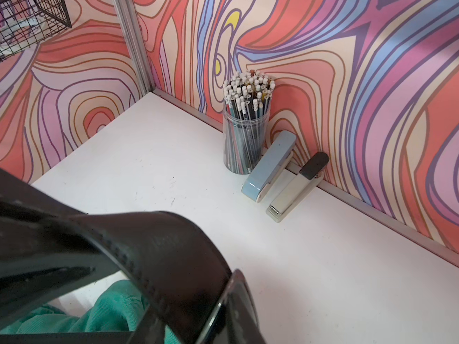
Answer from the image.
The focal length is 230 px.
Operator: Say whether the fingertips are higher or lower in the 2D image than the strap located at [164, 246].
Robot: lower
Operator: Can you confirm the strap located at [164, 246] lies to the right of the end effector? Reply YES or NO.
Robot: NO
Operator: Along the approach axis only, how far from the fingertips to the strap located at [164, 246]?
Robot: about 0.3 inches
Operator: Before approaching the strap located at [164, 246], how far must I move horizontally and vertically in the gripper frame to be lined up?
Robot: 0.6 inches left, 0.8 inches up
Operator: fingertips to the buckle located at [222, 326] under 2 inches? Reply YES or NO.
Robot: YES
